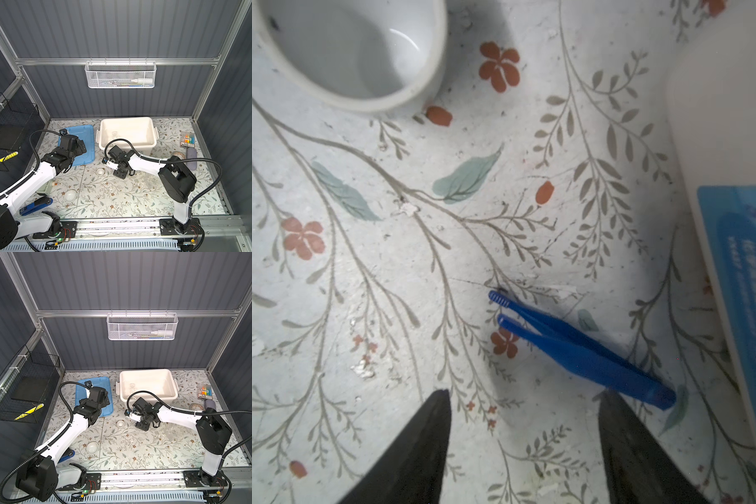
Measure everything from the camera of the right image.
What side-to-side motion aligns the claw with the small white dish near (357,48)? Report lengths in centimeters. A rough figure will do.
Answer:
left: 6
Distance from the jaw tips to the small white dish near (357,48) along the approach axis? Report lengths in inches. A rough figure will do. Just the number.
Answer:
2
